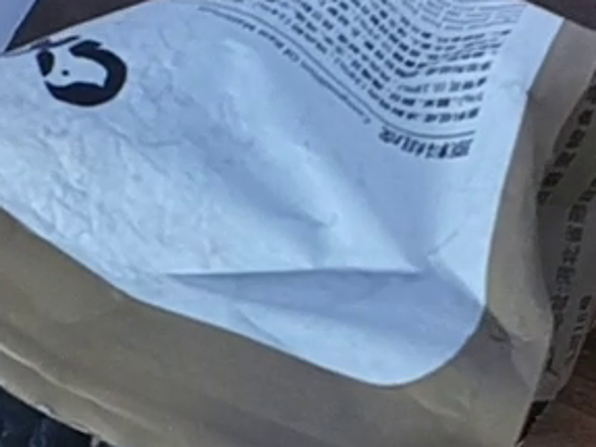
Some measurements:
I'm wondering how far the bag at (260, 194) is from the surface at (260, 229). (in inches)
0.3 inches

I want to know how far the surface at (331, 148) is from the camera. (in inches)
4.8 inches

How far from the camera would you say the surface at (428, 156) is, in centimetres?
12.7 centimetres

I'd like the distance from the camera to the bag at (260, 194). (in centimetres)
11.5 centimetres

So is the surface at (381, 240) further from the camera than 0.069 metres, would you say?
yes

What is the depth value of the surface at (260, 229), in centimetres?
11.1 centimetres

